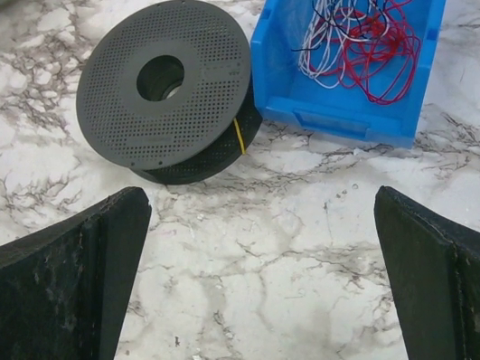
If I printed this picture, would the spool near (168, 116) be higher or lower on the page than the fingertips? higher
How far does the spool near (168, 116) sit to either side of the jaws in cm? 9.8 cm left
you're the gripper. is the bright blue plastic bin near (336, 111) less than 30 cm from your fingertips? yes
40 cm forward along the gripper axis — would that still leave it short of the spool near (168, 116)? no
